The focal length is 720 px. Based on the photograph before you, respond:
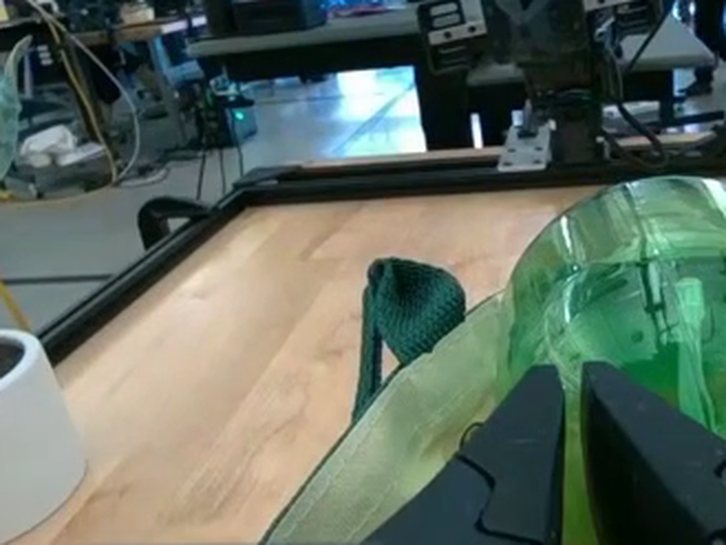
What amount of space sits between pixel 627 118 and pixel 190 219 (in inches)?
17.72

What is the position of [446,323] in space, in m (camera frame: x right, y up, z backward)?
(0.020, -0.012, -0.170)

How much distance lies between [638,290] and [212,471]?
0.309m

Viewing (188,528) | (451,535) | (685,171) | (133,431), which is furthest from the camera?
(685,171)

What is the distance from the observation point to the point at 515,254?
1.885ft

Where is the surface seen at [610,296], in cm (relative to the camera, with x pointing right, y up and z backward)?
(4.6, -0.5, -12.7)

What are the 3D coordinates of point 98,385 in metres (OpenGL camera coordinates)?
(-0.167, -0.073, -0.500)

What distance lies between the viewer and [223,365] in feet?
1.621

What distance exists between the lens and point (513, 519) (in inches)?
2.37

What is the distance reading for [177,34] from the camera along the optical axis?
5212 millimetres

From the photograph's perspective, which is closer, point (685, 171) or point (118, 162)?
point (685, 171)

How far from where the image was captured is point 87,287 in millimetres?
3241

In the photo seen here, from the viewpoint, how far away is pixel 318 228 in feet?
2.329

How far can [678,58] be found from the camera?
0.913m

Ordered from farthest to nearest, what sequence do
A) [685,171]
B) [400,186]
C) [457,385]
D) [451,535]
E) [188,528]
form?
[400,186]
[685,171]
[188,528]
[457,385]
[451,535]

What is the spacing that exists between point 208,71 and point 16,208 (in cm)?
381.1

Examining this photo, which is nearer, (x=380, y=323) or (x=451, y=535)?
(x=451, y=535)

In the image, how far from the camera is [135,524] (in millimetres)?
363

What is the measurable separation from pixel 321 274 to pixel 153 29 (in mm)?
4855

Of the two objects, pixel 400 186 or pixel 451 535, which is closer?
pixel 451 535

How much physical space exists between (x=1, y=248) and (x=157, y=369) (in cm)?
376.0

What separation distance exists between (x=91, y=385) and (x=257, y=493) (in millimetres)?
186

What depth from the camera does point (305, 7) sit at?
1119mm
